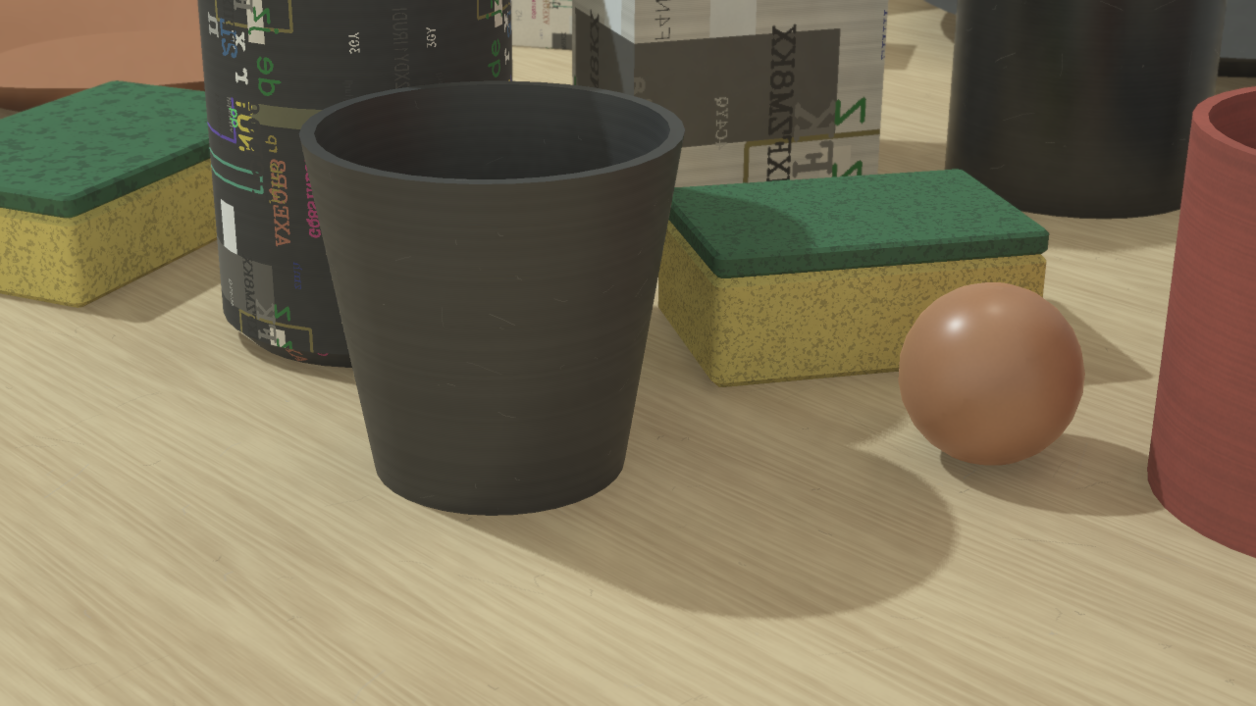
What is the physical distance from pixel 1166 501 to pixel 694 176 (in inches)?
9.04

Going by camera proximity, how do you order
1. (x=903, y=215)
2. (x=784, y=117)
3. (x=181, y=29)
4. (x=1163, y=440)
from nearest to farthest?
(x=1163, y=440)
(x=903, y=215)
(x=784, y=117)
(x=181, y=29)

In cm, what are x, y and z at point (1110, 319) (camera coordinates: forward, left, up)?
(48.5, -12.8, 0.9)

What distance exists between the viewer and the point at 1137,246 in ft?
1.770

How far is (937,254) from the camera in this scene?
439mm

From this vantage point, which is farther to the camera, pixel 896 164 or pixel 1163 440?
pixel 896 164

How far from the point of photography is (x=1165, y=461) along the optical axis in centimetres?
38.3

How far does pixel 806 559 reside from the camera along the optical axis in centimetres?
36.2

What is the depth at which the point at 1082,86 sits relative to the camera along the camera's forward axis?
548 mm

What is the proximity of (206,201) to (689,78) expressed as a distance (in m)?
0.150

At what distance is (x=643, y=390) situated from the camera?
0.439 m

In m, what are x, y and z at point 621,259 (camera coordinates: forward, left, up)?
(0.360, 0.001, 0.018)

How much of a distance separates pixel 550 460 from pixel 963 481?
0.090 meters

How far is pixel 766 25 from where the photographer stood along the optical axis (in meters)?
0.564

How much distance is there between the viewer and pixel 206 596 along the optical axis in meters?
0.347

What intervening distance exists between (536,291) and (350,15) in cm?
9.8

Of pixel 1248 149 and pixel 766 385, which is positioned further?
pixel 766 385
